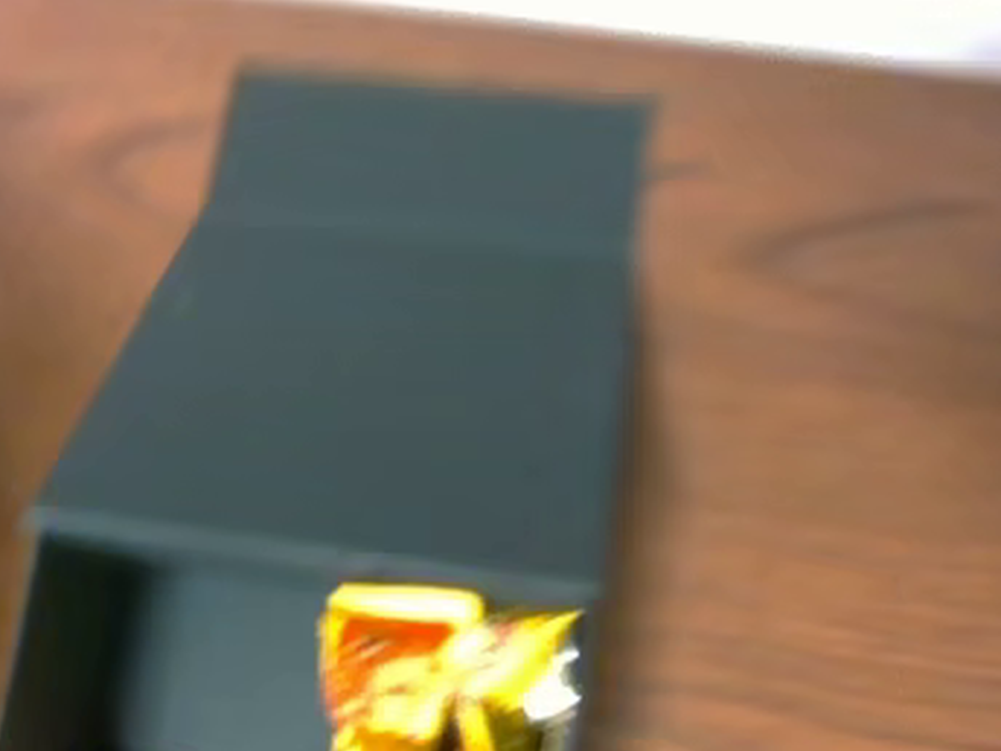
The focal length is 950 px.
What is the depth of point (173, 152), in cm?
44.4
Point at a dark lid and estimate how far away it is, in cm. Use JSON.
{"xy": [353, 426], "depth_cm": 35.4}
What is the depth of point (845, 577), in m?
0.39
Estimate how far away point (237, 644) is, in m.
0.40
